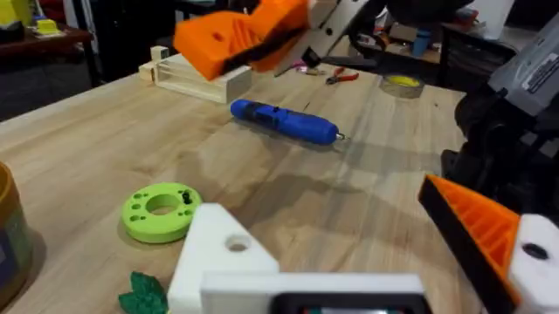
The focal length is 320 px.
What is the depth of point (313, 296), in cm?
10.4
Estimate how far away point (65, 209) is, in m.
0.378
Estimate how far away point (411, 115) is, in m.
0.701
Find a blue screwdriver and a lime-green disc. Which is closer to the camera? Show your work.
Blue screwdriver: pixel (306, 126), depth ≈ 54.0 cm
Lime-green disc: pixel (162, 228), depth ≈ 34.2 cm
Compare the depths: 34.2 < 54.0
Answer: lime-green disc
